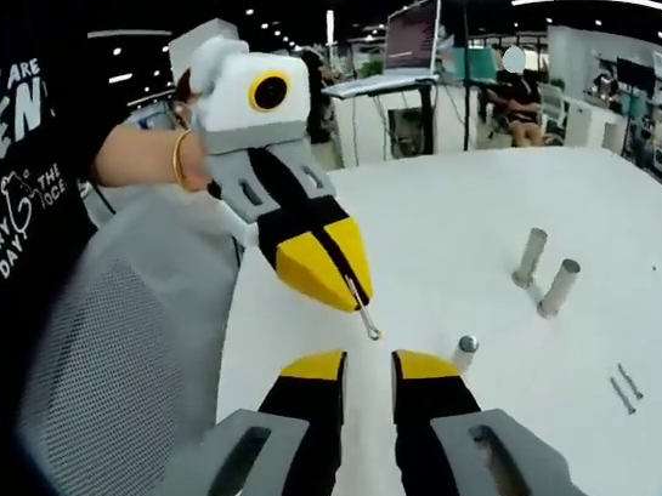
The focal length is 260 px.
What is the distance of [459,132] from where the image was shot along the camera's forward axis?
174.8 cm

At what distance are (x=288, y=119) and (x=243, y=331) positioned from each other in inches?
8.26

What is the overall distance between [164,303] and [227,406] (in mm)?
127

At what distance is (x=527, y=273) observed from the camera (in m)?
0.21

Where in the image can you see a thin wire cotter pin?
(363, 307)

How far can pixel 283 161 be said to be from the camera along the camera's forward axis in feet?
0.55

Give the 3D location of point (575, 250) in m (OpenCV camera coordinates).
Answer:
(0.318, 0.007, 0.225)

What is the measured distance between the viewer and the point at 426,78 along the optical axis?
1.565ft

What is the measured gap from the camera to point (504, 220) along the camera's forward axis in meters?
0.30

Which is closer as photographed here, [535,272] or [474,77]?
[535,272]

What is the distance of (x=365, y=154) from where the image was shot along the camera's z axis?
6.326ft

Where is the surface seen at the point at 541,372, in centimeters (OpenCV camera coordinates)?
(17.2, 10.9, 14.3)

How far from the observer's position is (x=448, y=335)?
203 mm

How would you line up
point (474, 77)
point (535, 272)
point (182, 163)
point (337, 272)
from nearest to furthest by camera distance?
point (337, 272) → point (182, 163) → point (535, 272) → point (474, 77)

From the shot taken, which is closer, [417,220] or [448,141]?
[417,220]

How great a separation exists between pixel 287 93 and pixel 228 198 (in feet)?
0.24

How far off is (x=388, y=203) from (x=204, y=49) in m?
0.34

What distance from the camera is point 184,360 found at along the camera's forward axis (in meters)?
0.23
